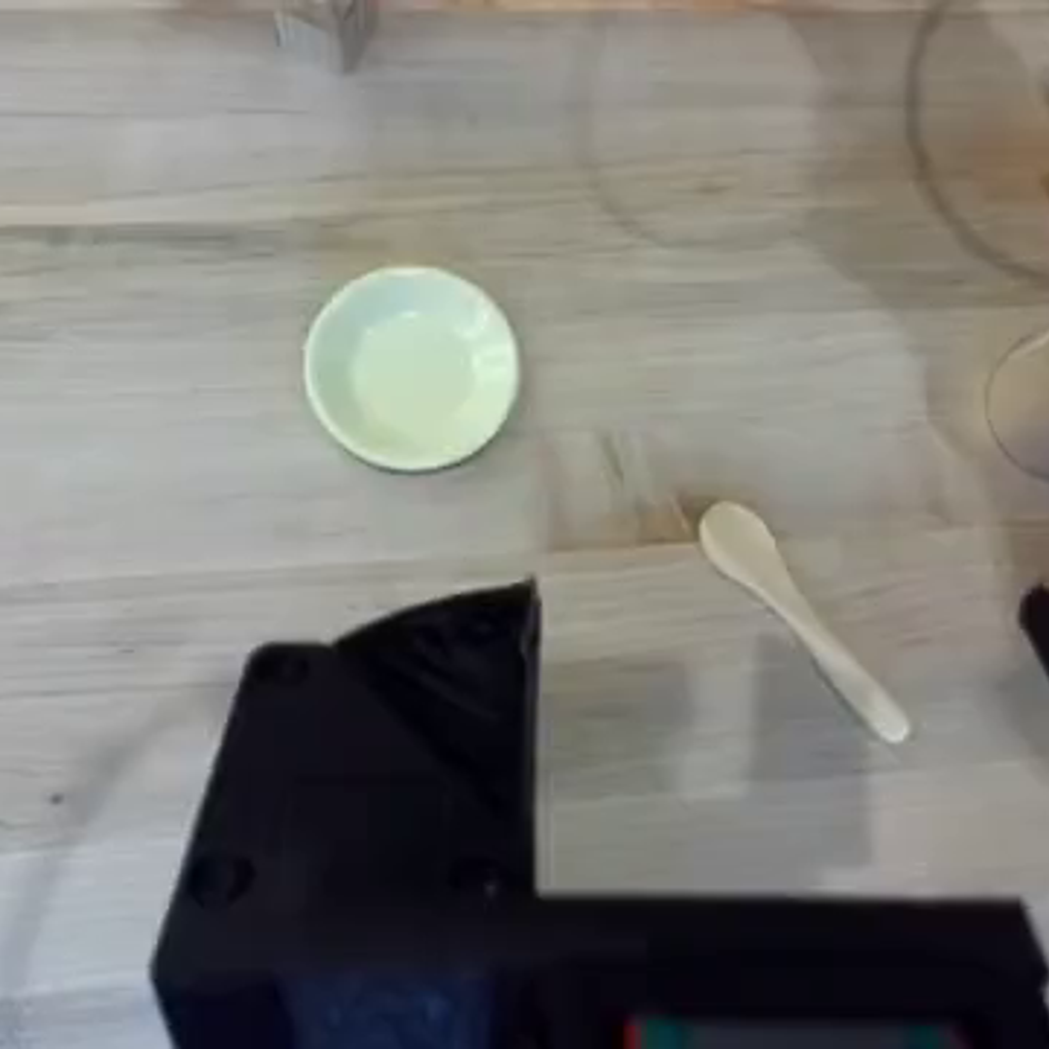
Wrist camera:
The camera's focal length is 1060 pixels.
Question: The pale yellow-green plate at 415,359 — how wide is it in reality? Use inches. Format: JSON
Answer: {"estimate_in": 3.1}

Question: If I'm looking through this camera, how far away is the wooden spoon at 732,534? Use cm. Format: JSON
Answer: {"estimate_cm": 40.4}

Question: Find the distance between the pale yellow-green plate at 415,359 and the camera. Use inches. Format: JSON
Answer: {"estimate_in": 15.9}

